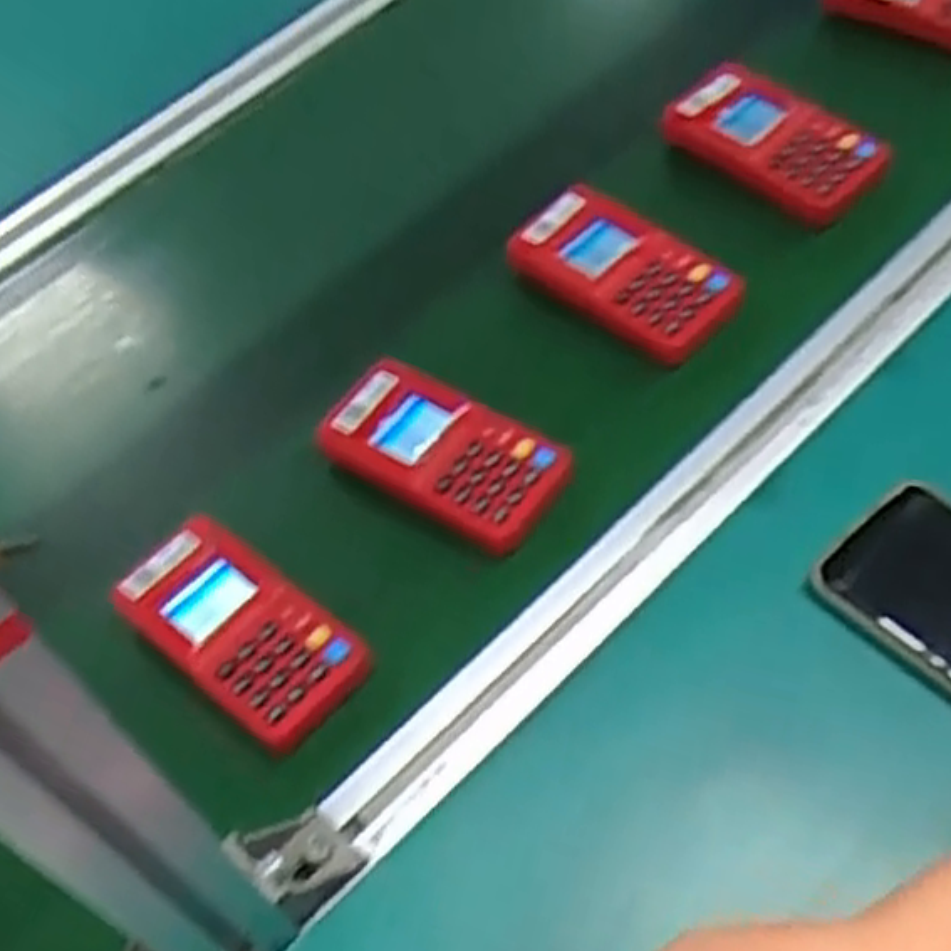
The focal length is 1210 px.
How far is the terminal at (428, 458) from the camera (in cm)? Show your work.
Edges: (345, 394), (547, 510)
Real size ≈ 11.6 cm
Size in pixels = sqrt((547 - 345)^2 + (510 - 394)^2) = 233 px
Depth = focal length * real size / size in pixels = 1210 * 11.6 / 233 = 60.2 cm
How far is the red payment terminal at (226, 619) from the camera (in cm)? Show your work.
Edges: (150, 553), (332, 713)
Real size ≈ 11.3 cm
Size in pixels = sqrt((332 - 150)^2 + (713 - 553)^2) = 242 px
Depth = focal length * real size / size in pixels = 1210 * 11.3 / 242 = 56.5 cm
